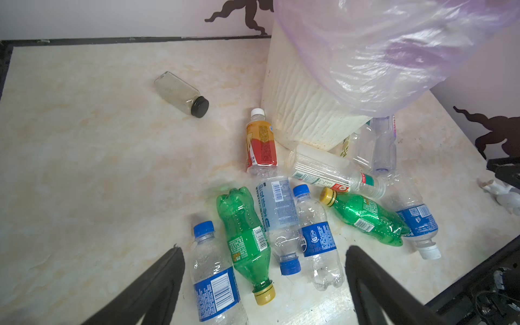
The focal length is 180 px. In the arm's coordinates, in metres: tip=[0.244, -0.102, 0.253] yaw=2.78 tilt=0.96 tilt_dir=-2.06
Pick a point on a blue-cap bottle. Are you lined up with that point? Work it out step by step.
Blue-cap bottle: at (216, 289)
Where the gripper would land if lowered straight down: (239, 258)
Gap right in the image ≈ -0.028 m
Gap up in the image ≈ -0.033 m
Image right, in the arm's axes = (cos(yaw), sin(yaw)) = (cos(2.78), sin(2.78)) = (-0.935, 0.354)
Image up, in the arm's axes = (-sin(yaw), cos(yaw)) = (-0.354, -0.935)
Move = gap right × image right + gap up × image up = -0.028 × (-0.935, 0.354) + (-0.033) × (-0.354, -0.935) = (0.038, 0.021) m
Target = tip + move = (0.244, -0.102) + (0.038, 0.021) = (0.282, -0.081) m
Distance to move = √(0.038² + 0.021²) = 0.043 m
Lined up (within 0.02 m)? 0.043 ≥ 0.02, so no
